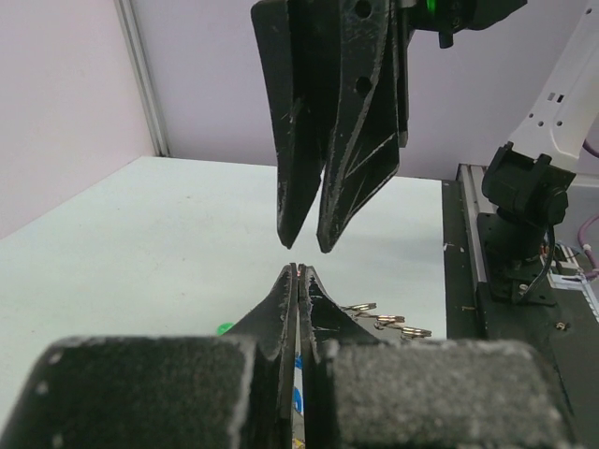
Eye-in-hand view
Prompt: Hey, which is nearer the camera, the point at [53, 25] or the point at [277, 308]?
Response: The point at [277, 308].

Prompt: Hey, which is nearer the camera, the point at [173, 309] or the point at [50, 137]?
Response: The point at [173, 309].

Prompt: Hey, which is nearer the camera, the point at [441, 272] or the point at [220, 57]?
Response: The point at [441, 272].

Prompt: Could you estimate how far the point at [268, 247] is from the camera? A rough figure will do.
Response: 56cm.

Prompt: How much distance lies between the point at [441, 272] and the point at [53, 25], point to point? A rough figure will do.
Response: 76cm.

